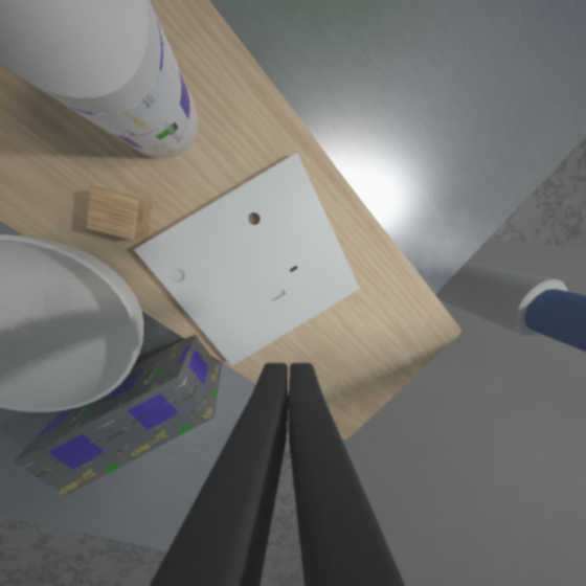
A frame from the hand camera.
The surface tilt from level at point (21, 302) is 37°.
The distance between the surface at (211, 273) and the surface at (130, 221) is 7.7 centimetres.
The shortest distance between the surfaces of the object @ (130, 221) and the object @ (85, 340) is 1.7 centimetres.
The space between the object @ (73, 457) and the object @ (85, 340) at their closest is 0.8 centimetres.
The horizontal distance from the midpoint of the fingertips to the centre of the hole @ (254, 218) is 6.1 centimetres.
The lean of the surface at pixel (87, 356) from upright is 46°.
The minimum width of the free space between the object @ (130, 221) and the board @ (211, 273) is 0.4 centimetres.
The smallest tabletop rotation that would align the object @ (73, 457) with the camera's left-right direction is 25°.
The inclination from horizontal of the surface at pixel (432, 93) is 0°.
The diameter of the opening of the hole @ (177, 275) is 1.3 centimetres.
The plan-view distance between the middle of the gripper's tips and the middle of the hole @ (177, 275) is 7.9 centimetres.
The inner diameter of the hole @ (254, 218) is 1.2 centimetres.
